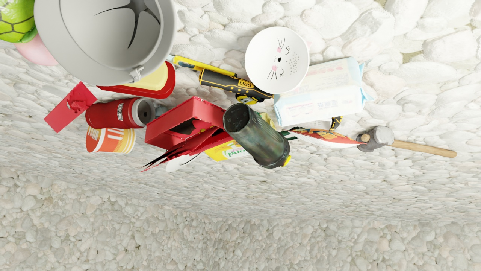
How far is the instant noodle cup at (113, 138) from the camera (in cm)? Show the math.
Edges: (85, 139), (134, 142)
True size parallel to the image plane: about 16.2 cm
Apparent size = sqrt((134 - 85)^2 + (142 - 139)^2) = 49 px
Focal length: about 340 px
Distance = focal length * true size / apparent size = 340 * 16.2 / 49 = 112.4 cm
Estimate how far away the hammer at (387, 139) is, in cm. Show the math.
Edges: (357, 146), (457, 153)
True size parallel to the image plane: about 29.0 cm
Apparent size = sqrt((457 - 357)^2 + (153 - 146)^2) = 100 px
Distance = focal length * true size / apparent size = 340 * 29.0 / 100 = 98.6 cm
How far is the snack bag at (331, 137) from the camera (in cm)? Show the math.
Edges: (287, 131), (358, 145)
True size parallel to the image plane: about 17.1 cm
Apparent size = sqrt((358 - 287)^2 + (145 - 131)^2) = 72 px
Distance = focal length * true size / apparent size = 340 * 17.1 / 72 = 80.8 cm
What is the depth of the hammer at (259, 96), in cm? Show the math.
Edges: (199, 75), (336, 127)
True size parallel to the image plane: about 31.4 cm
Apparent size = sqrt((336 - 199)^2 + (127 - 75)^2) = 147 px
Distance = focal length * true size / apparent size = 340 * 31.4 / 147 = 72.6 cm
